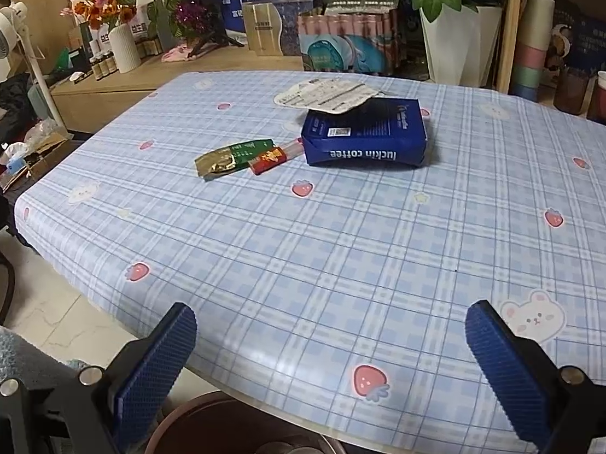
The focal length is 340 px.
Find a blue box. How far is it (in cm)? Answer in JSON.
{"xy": [384, 129], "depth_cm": 39.9}
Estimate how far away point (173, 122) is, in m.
0.566
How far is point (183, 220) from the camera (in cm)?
36.5
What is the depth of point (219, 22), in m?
0.991
